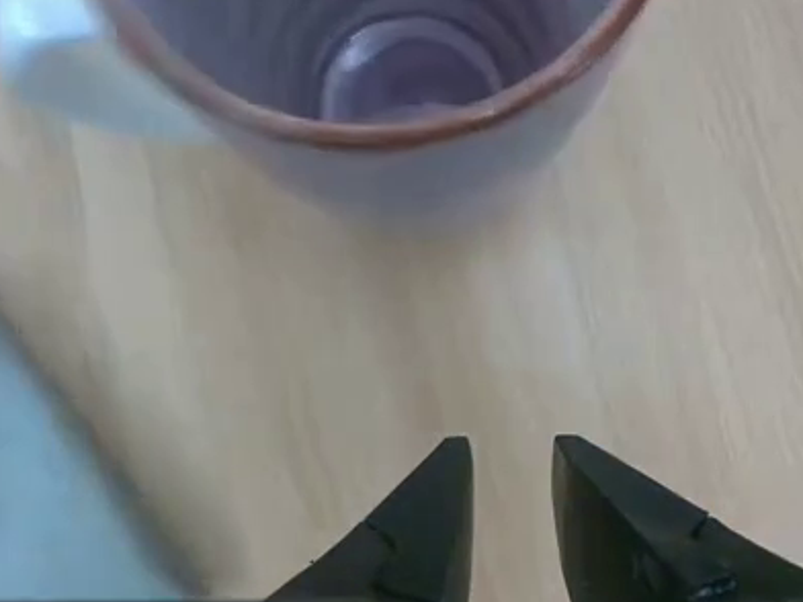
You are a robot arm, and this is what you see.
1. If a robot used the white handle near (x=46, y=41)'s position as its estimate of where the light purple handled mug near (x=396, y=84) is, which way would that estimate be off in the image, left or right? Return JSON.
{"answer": "left"}
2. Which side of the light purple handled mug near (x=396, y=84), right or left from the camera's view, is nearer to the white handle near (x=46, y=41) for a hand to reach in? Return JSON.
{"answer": "left"}
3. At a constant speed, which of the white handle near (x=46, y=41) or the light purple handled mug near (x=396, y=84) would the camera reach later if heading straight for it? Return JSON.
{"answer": "the light purple handled mug"}
